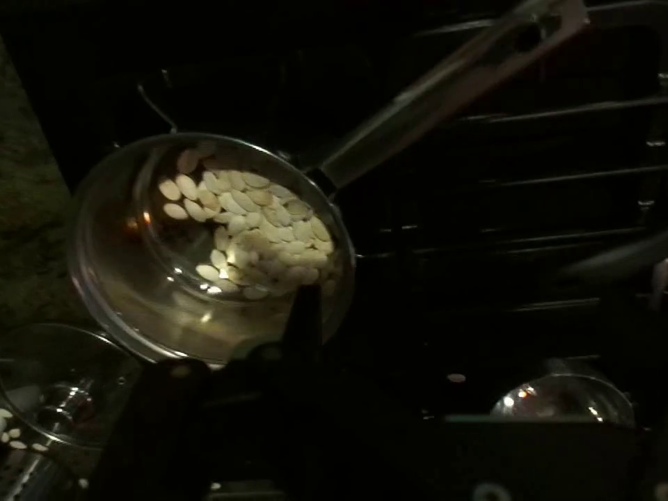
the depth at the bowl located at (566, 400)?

~16.6 inches

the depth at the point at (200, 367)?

~4.4 inches

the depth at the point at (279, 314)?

~16.9 inches

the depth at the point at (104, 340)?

~21.6 inches

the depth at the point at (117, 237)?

~14.5 inches

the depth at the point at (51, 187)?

~18.7 inches

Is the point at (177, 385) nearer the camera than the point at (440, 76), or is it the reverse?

The point at (177, 385)

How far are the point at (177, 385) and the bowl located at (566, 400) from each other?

~15.9 inches

